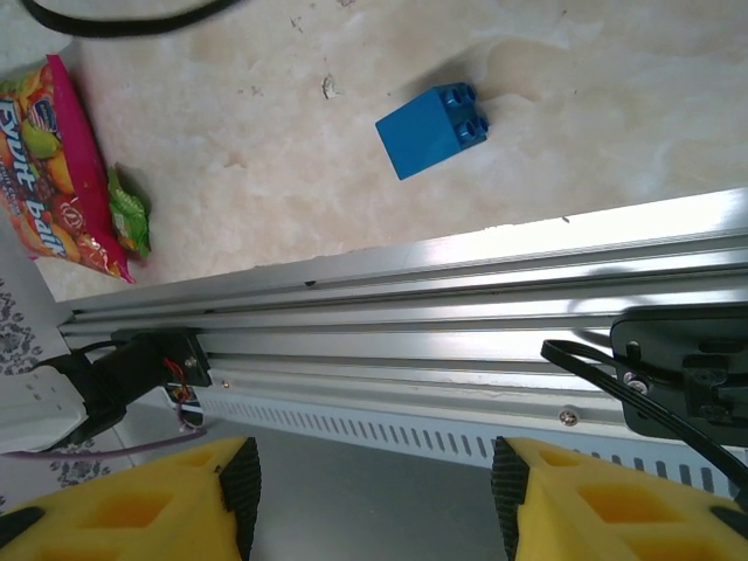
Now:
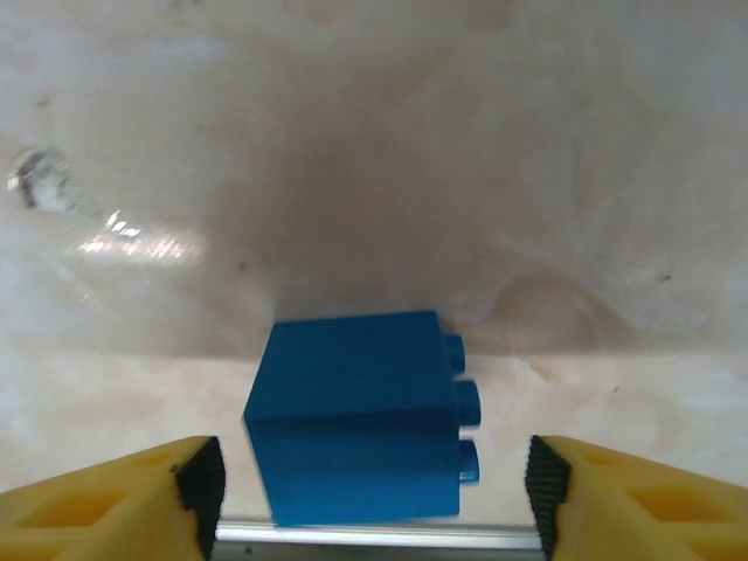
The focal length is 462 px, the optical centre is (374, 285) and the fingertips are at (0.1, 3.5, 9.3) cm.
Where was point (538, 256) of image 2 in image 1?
[495, 33]
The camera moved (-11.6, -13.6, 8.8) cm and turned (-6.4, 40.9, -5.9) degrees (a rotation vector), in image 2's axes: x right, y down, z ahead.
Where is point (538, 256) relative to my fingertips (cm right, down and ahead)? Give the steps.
Same point in image 1: (495, 33)
Lens distortion: small
Corrected for the turn = (495, 33) rotated by (6.4, -40.9, 5.9) degrees = (177, -60)
Disparity in x = 177 - 538 = -361 px
Pixels from centre = 177 - 374 = -197 px
Depth = (focal length · move right - pixels from centre · move ahead) / disparity = (462 · (-11.6) - (-197) · 8.8) / (-361) = (-5359.2 - (-1733.6)) / (-361) = -3625.6 / (-361) = 10.0 cm
Right of the camera = (x - centre x) · depth / focal length = (538 - 374) · 10.0 / 462 = 3.5 cm
Down from the camera = (y - centre y) · depth / focal length = (256 - 285) · 10.0 / 462 = -0.6 cm
Offset = (right, down, depth) - fingertips = (3.5, -0.6, 10.0) - (0.1, 3.5, 9.3) = (3.4, -4.1, 0.7) cm
Would closing now pinch that exact spot? no
